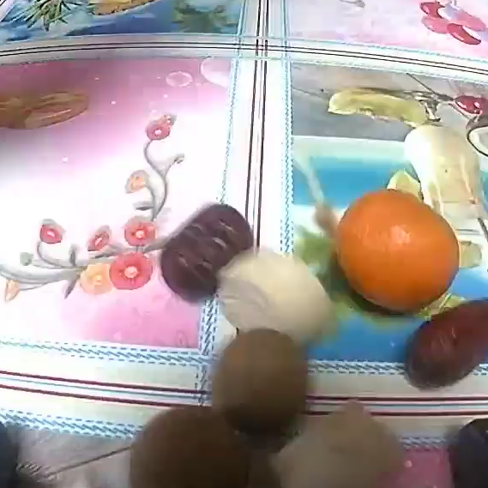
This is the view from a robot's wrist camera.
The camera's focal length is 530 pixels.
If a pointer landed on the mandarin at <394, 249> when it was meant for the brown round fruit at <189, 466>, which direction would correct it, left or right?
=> left
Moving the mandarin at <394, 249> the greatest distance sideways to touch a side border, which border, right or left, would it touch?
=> left
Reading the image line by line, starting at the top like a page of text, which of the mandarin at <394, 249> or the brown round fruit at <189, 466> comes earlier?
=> the mandarin
